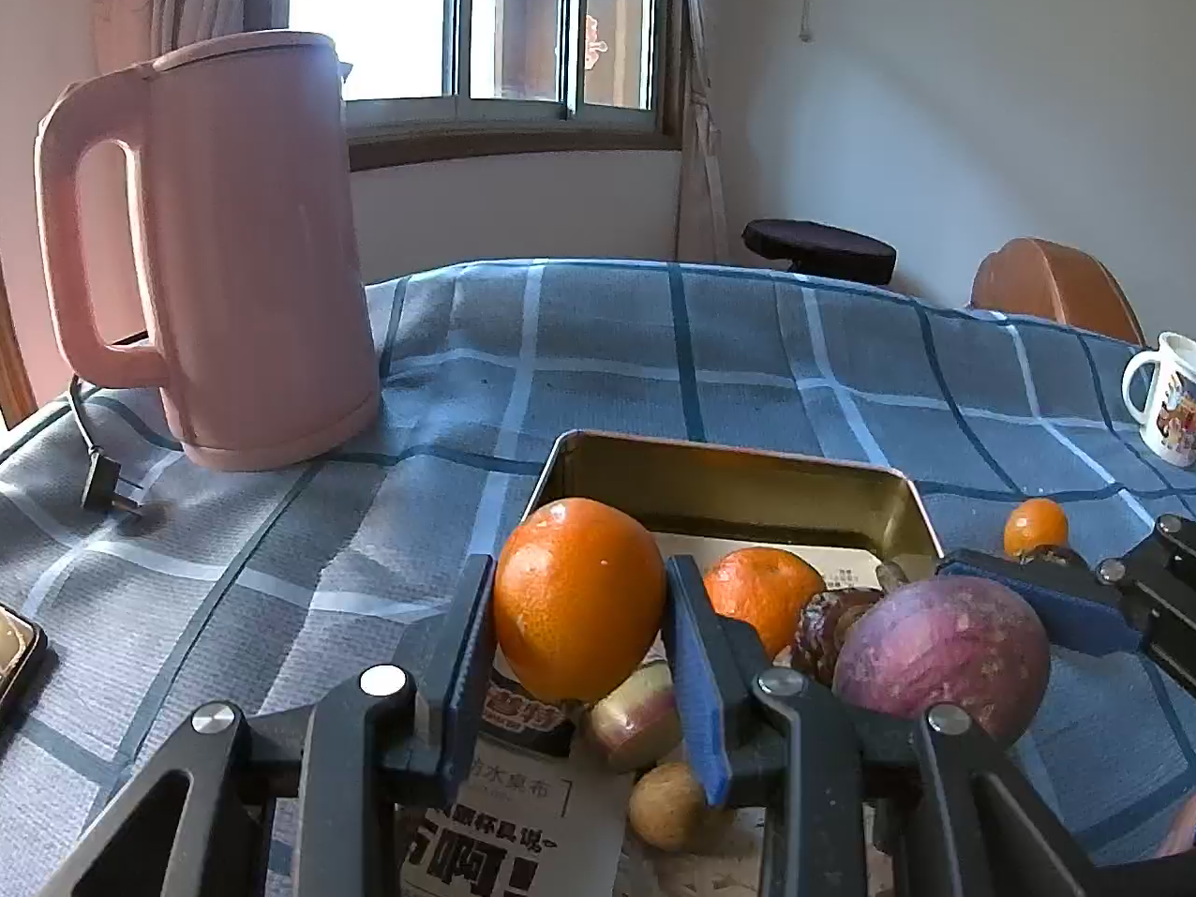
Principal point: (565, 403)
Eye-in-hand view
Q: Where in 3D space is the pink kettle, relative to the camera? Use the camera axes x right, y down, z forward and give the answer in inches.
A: (-6.4, -1.4, 10.4)
